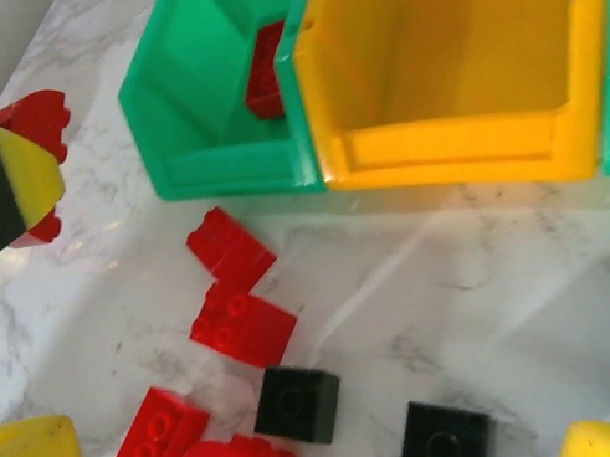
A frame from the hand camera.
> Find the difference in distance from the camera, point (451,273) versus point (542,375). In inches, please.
1.4 inches.
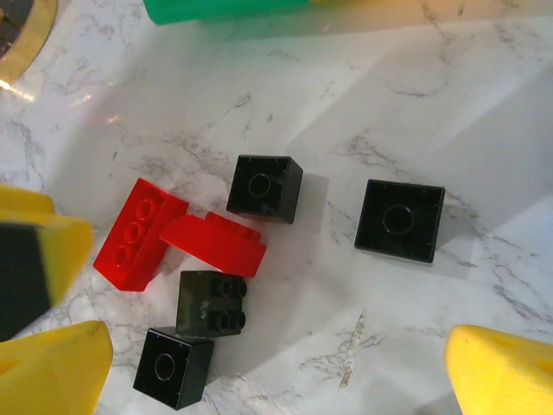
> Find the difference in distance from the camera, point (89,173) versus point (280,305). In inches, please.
3.7 inches.
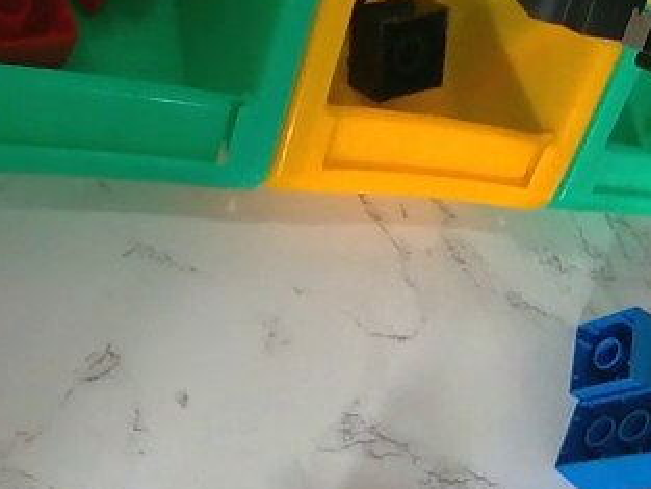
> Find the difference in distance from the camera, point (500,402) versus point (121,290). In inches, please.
2.4 inches.
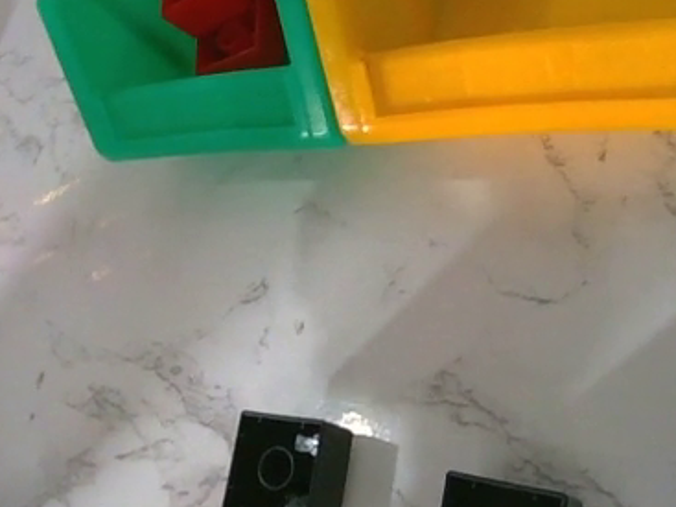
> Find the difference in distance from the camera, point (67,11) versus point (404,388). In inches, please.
1.9 inches.
